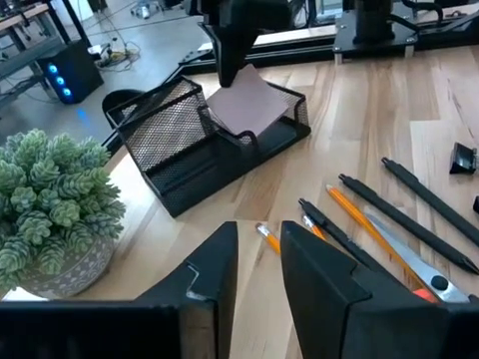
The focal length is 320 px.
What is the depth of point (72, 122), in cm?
309.4
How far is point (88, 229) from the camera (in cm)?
27.3
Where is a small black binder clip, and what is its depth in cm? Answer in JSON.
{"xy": [467, 161], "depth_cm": 30.6}
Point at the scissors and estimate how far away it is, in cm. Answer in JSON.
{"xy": [447, 292], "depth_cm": 21.8}
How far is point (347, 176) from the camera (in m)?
0.335
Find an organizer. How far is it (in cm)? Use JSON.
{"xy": [190, 156], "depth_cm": 38.8}
